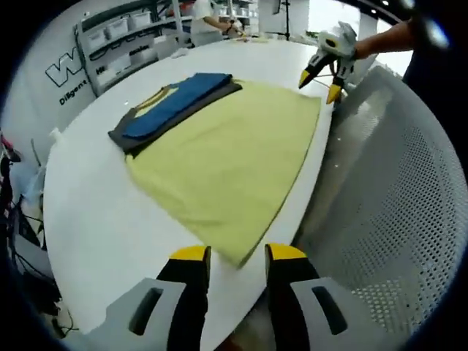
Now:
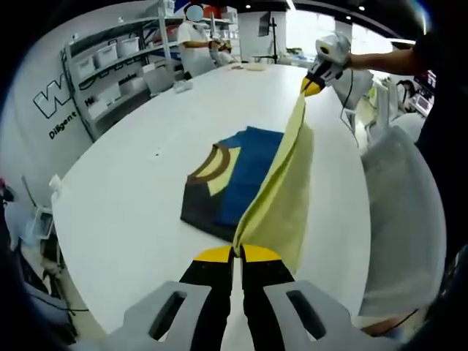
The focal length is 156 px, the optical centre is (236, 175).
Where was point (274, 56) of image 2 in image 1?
[286, 34]
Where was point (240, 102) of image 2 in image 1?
[219, 60]
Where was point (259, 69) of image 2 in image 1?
[263, 42]
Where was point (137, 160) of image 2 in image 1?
[114, 107]
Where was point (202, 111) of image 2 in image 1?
[181, 68]
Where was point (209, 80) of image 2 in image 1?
[208, 48]
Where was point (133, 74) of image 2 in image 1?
[145, 45]
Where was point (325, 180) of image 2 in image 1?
[262, 112]
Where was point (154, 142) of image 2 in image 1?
[131, 93]
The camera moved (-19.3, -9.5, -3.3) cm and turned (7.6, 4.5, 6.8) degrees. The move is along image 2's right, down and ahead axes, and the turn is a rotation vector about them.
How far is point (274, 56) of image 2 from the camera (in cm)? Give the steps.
In image 1: (286, 34)
Lens distortion: too large to triangulate
Depth by eye ≈ 168.4 cm
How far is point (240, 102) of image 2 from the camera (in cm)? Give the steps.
In image 1: (219, 60)
Lens distortion: too large to triangulate
Depth by eye ≈ 63.6 cm
